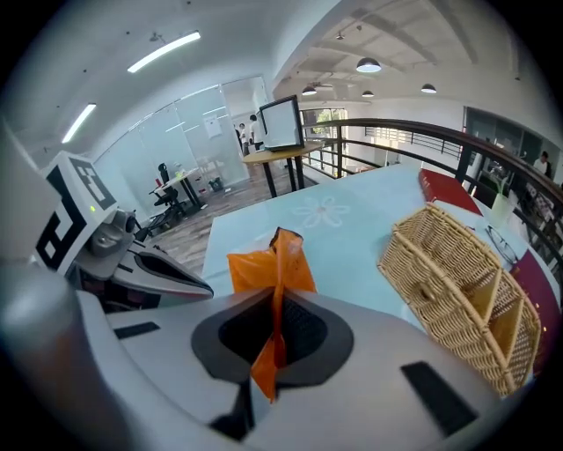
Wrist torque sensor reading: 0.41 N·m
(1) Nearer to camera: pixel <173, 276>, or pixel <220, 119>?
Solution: pixel <173, 276>
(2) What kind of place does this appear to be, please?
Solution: An indoor office space
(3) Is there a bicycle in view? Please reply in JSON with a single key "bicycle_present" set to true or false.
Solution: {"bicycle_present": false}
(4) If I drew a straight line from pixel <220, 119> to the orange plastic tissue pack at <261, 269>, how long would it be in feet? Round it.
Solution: 12
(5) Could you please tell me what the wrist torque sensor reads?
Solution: 0.41 N·m
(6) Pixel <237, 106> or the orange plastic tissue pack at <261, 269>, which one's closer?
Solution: orange plastic tissue pack at <261, 269>
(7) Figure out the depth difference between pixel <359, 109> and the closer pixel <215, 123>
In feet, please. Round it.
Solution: 5
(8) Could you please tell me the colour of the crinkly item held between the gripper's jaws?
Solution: Orange
